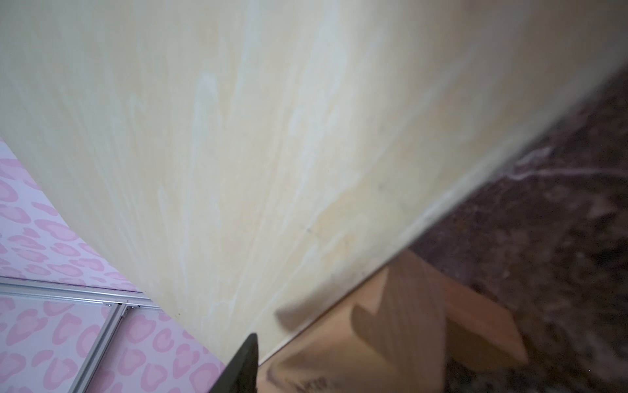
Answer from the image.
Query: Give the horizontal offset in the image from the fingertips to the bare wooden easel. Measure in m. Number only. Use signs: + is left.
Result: -0.007
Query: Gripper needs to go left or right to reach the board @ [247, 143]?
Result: left
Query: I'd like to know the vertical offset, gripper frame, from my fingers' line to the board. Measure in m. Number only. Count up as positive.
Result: +0.076
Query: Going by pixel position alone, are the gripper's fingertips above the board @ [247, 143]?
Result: no
